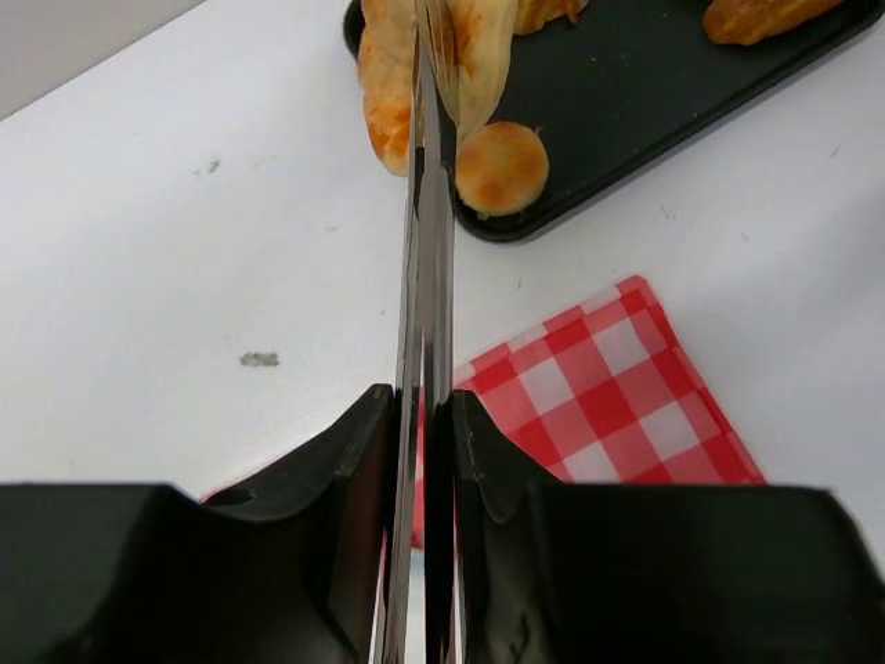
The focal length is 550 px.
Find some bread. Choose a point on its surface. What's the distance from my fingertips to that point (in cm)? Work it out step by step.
Where the fingertips would meet: at (420, 398), depth ≈ 14.9 cm
Bread: at (502, 166), depth ≈ 37.2 cm
Forward = object depth - fingertip depth = 37.2 - 14.9 = 22.3 cm
Right of the fingertips ≈ 4.7 cm
Down from the fingertips ≈ -13.4 cm
Total distance = √(forward² + right² + down²) = √(22.3² + 4.7² + (-13.4)²) = 26.4 cm
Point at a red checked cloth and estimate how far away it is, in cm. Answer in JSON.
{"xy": [598, 390], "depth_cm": 36.8}
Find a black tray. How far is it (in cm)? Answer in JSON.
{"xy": [616, 86], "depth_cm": 40.6}
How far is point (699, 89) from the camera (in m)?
0.396
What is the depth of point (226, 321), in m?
0.423
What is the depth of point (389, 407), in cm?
13.0
